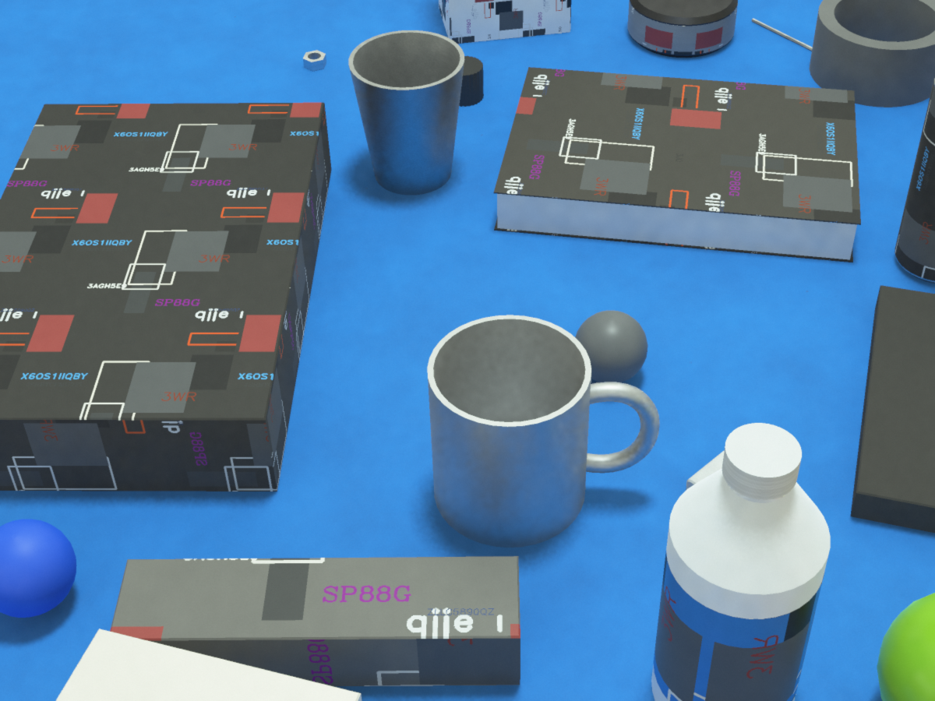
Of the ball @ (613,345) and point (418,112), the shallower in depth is the ball @ (613,345).
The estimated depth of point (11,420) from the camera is 0.728 metres.
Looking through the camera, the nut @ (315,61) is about 1.084 metres away.
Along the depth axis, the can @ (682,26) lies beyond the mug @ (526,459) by 0.385 metres.
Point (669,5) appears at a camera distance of 1.084 metres.
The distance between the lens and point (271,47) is 1.117 metres.
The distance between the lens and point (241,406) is 0.730 metres.
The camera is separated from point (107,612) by 0.702 metres.
